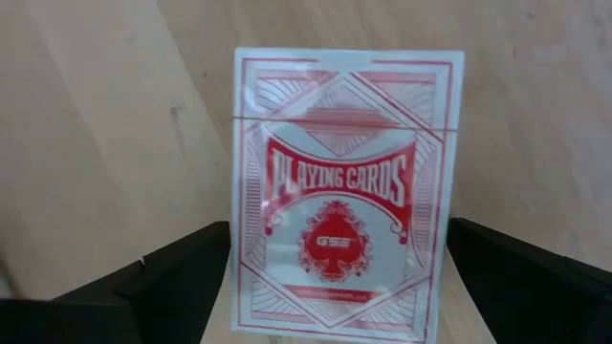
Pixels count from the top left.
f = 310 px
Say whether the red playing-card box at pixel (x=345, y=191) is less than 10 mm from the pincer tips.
Nope.
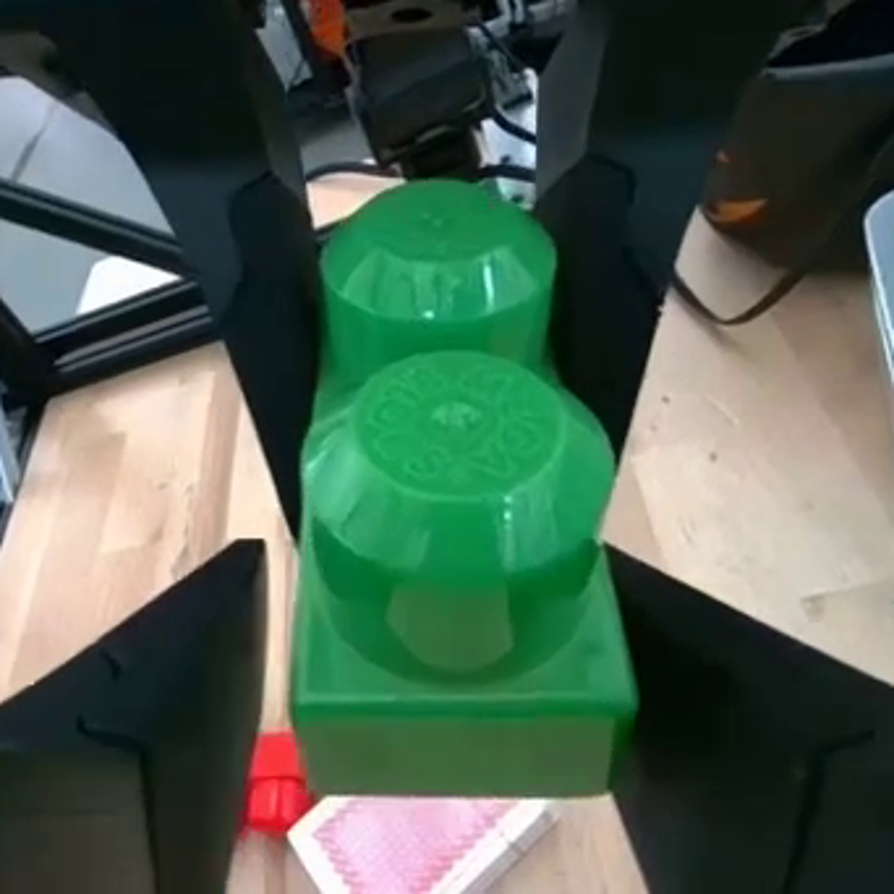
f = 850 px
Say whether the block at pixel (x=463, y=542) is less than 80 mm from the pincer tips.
Yep.
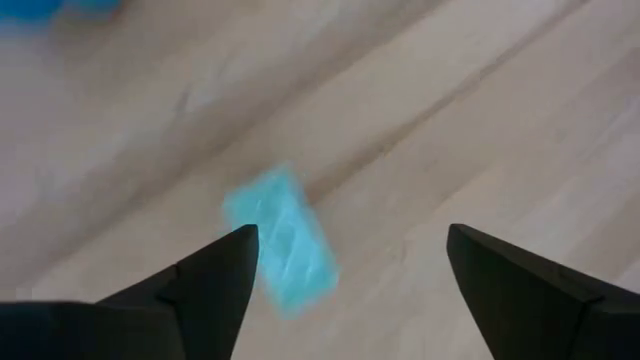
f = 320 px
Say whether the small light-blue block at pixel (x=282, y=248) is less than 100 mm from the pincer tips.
Yep.
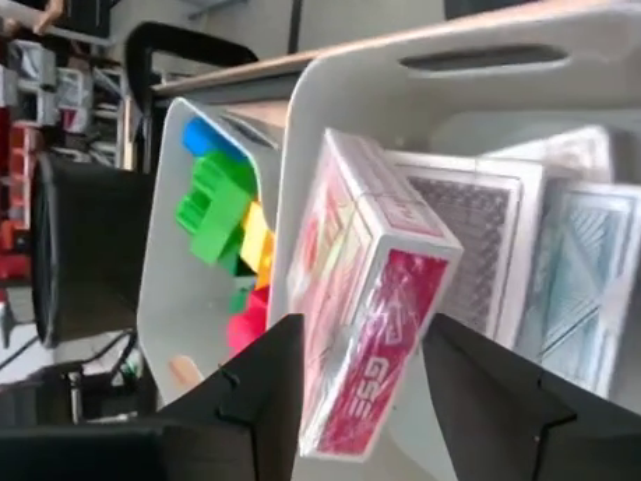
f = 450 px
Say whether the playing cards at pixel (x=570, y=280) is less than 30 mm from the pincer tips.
Nope.
